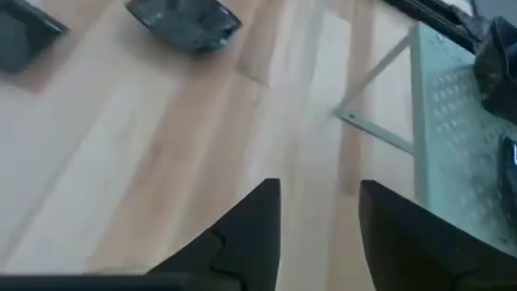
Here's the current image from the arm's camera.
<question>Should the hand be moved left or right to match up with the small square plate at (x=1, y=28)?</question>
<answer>left</answer>
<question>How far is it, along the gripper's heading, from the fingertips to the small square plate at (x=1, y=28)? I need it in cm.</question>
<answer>20.5 cm</answer>
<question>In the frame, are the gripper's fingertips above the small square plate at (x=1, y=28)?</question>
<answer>no</answer>
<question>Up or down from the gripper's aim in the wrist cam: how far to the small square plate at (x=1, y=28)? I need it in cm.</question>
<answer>up: 2.5 cm</answer>
